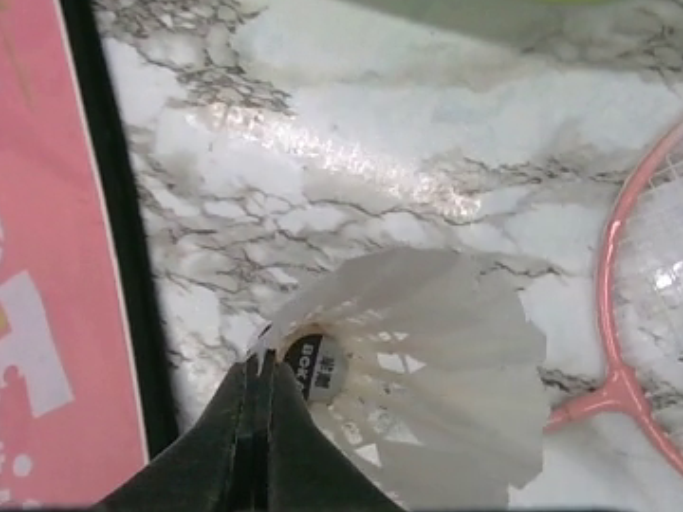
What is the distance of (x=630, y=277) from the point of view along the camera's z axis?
33.1 cm

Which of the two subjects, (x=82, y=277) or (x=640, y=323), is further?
(x=82, y=277)

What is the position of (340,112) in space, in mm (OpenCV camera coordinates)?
(-1, -71, 373)

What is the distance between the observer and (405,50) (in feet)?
1.195

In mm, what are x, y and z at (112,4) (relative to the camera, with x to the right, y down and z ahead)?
(-129, -141, 414)

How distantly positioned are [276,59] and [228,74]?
0.028 metres

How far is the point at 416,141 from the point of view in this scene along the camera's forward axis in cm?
36.2

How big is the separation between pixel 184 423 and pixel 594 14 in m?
0.284

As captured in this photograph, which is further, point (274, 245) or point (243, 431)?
point (274, 245)

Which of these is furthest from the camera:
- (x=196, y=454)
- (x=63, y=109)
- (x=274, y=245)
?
(x=63, y=109)

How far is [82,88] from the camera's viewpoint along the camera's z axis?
40.2cm

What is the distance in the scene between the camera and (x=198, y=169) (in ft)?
1.299

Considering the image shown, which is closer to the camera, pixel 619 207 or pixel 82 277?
pixel 619 207

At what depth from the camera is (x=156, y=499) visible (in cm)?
7.8

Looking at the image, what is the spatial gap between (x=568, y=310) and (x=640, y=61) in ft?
0.369

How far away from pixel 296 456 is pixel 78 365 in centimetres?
33.4

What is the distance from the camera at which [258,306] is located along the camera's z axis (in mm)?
384

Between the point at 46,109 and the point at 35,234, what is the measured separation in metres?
0.071

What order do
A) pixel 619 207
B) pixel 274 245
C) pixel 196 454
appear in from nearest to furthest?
pixel 196 454 < pixel 619 207 < pixel 274 245

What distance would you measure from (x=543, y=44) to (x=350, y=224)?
0.121 metres

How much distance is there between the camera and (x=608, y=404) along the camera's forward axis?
0.325 m

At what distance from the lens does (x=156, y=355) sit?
1.275 feet

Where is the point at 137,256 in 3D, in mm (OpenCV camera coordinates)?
(-111, 1, 397)
